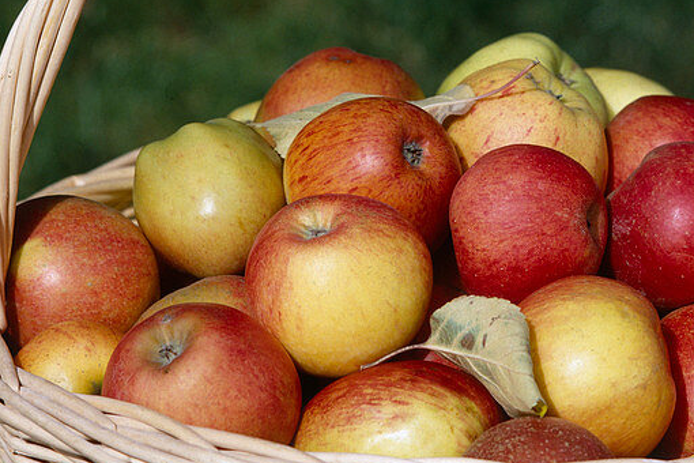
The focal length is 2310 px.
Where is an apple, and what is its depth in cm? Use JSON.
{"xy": [398, 411], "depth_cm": 87.5}
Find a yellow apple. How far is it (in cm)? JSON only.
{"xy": [602, 360], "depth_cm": 90.0}
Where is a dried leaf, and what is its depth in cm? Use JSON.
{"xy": [302, 116], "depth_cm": 105.0}
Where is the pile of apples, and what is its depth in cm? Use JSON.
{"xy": [485, 249], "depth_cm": 96.1}
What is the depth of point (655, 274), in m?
0.980
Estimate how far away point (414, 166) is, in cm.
98.9
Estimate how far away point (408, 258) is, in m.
0.934
